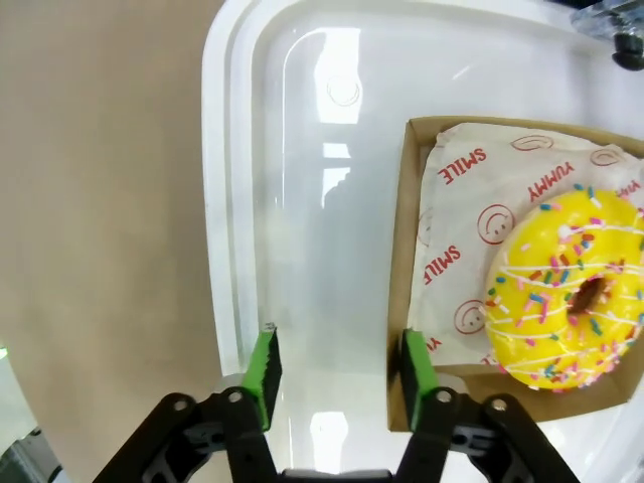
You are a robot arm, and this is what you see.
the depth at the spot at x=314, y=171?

14.8cm

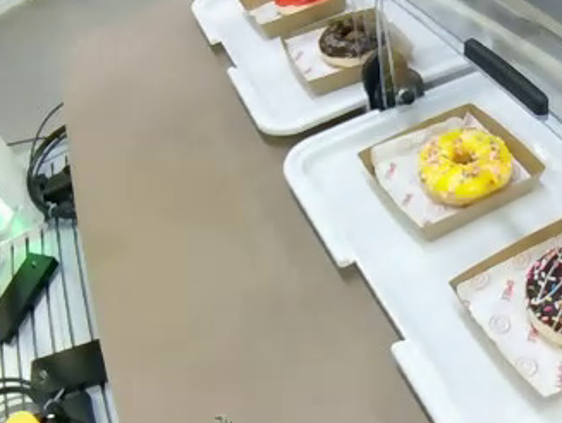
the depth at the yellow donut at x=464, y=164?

61.2cm

